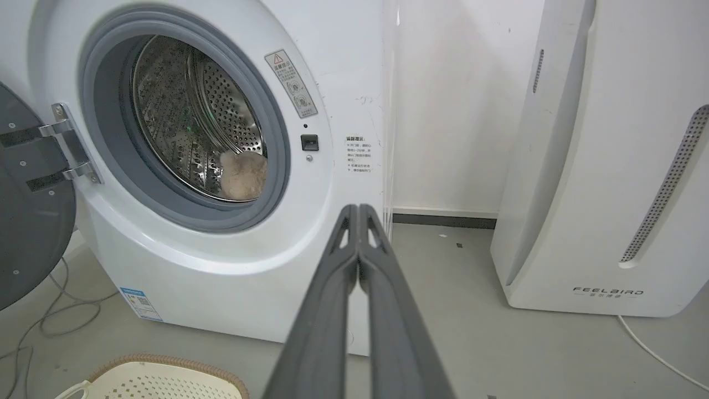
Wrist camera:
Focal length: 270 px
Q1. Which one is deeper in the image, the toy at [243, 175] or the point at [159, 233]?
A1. the toy at [243, 175]

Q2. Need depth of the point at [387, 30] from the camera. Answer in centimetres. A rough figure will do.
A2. about 29 cm

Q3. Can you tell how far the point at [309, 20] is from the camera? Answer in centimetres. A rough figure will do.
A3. about 28 cm

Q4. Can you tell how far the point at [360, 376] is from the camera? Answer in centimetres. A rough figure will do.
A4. about 55 cm

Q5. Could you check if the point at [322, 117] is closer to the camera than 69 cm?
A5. yes

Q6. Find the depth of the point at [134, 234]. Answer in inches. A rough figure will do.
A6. about 20 in

